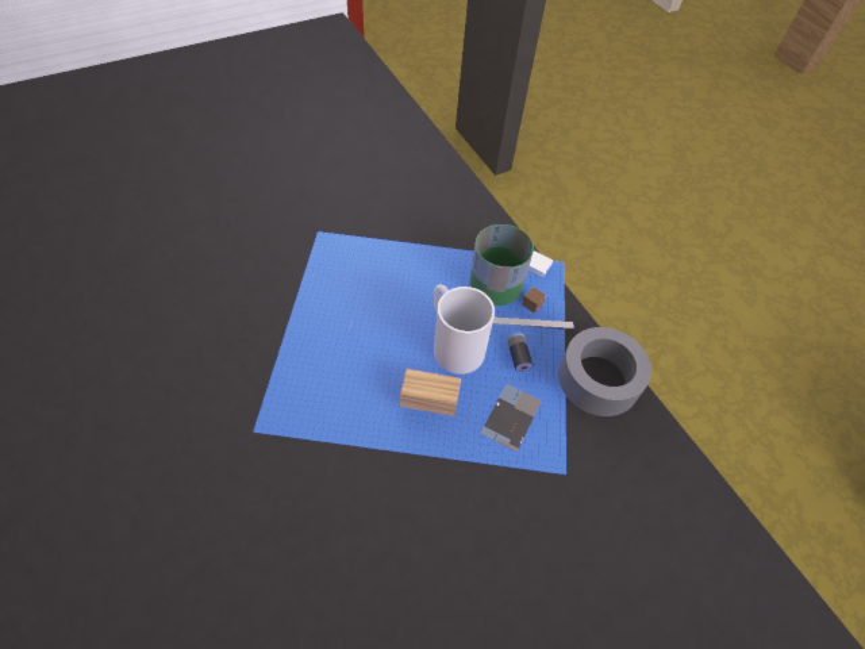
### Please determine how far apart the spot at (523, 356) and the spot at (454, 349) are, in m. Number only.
0.11

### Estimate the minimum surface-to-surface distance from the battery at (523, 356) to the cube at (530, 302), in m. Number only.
0.06

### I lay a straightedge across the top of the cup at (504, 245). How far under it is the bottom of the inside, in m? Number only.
0.08

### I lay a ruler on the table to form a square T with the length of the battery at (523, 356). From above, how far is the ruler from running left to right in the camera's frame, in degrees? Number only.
13

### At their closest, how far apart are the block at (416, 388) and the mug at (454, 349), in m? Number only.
0.03

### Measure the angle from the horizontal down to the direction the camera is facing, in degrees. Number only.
55

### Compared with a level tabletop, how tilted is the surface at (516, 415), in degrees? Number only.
0

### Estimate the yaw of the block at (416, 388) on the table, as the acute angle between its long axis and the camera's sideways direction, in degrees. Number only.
10

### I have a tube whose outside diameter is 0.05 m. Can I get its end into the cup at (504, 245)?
Yes.

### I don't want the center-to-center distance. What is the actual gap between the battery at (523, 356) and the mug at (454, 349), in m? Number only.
0.03

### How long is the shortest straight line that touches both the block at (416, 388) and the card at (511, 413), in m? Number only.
0.04

